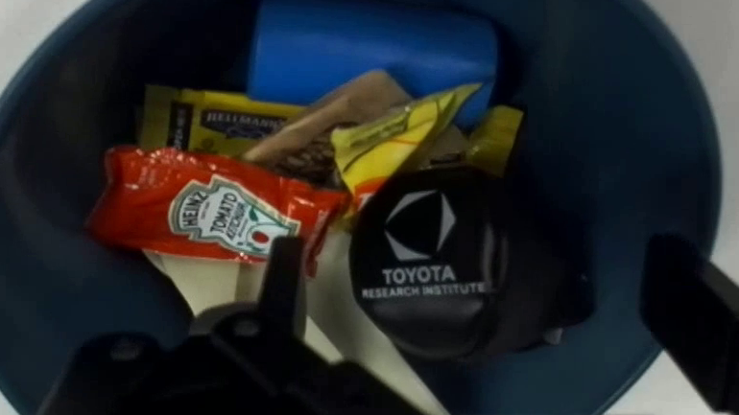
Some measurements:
Depth to the blue bowl, please. Report lengths in inches. Number only.
=> 7.2
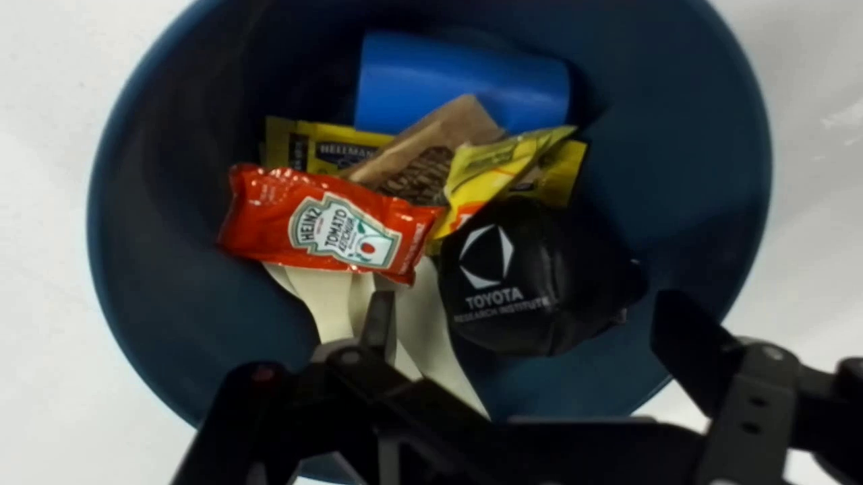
Depth to the blue cylinder at x=421, y=71, please. Report lengths in inches. Number only.
=> 5.3
